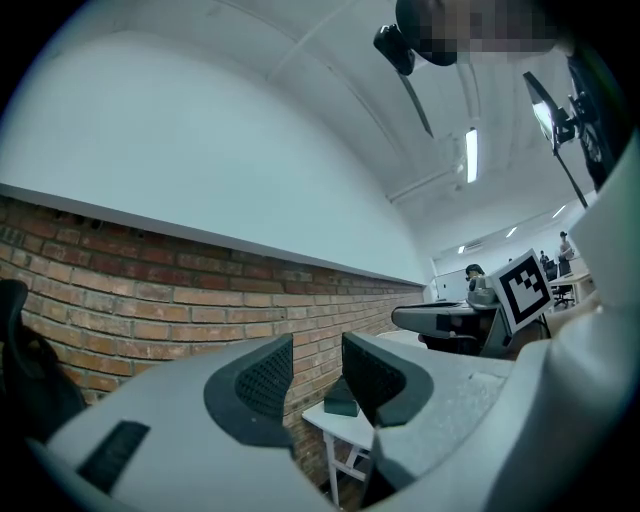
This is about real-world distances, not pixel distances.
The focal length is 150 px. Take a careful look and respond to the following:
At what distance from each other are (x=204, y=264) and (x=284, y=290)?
13.40 inches

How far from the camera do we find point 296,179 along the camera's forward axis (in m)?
0.723

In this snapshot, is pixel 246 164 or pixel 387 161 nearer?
pixel 246 164

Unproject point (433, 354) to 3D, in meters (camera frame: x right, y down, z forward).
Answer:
(0.062, 0.053, 0.063)

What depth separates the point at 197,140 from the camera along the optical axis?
379 mm

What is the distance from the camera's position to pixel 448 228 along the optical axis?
118.76 inches

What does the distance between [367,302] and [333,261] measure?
60.6 cm

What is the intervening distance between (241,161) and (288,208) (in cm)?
27.5

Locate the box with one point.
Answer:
(340, 400)

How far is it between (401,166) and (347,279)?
239.3 centimetres

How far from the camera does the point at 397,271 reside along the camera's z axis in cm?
147.5

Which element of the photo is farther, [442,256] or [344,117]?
[442,256]

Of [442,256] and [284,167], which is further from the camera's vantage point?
[442,256]

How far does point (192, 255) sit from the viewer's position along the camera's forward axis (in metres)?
0.430

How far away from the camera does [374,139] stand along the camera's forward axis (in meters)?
1.751

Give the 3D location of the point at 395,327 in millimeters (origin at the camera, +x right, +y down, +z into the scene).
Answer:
(796, 731, 1419)

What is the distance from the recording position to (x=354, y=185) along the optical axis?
1.329 metres

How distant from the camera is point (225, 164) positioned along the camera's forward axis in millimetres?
451
